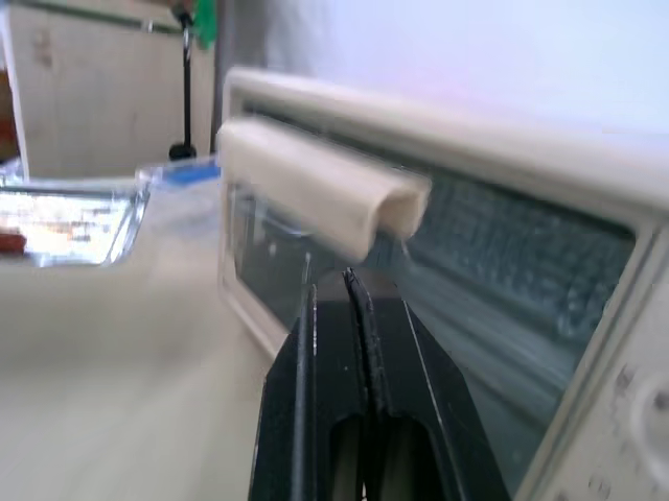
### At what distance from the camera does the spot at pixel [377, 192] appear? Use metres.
~0.164 metres

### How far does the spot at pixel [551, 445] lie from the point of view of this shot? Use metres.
~0.154 metres

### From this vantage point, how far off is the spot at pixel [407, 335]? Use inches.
~2.7 inches

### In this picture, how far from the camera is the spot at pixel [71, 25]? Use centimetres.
~87.7 centimetres

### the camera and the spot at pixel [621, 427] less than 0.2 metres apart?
yes

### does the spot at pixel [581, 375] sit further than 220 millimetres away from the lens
no

